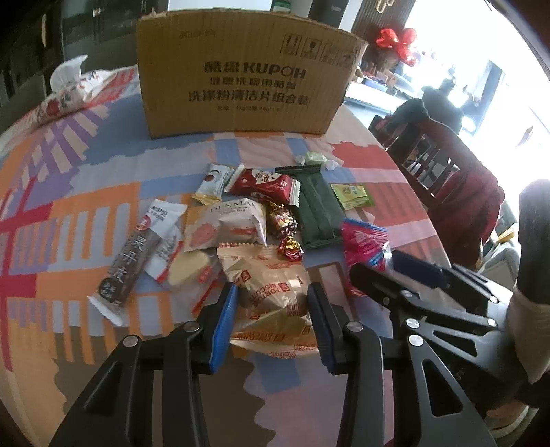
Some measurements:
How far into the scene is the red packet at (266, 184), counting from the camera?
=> Around 17.0 cm.
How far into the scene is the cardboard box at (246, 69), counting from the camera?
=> Around 15.8 cm.
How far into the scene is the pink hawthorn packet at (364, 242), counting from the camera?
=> Around 15.6 cm.
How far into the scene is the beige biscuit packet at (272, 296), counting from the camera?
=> Around 10.9 cm.
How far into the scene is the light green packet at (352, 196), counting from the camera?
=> Around 20.2 cm.
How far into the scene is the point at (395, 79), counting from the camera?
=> Around 167.7 cm.
